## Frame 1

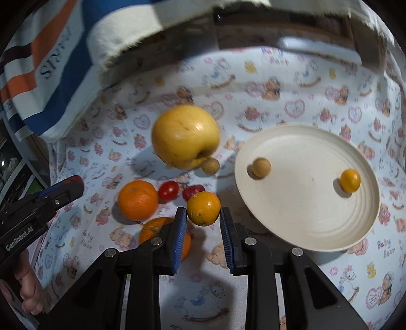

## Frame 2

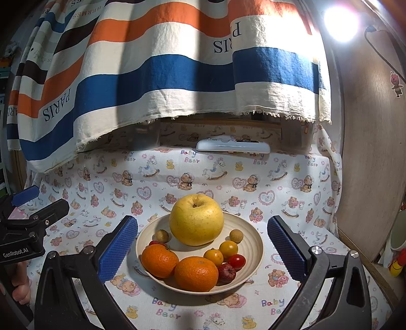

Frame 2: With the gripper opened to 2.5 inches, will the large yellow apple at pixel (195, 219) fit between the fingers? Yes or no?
no

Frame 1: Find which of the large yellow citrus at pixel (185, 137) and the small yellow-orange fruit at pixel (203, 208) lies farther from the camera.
the large yellow citrus

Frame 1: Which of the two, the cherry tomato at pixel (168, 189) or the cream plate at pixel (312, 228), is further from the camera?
the cherry tomato

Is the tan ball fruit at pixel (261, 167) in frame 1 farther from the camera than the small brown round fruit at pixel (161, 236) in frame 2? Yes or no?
no

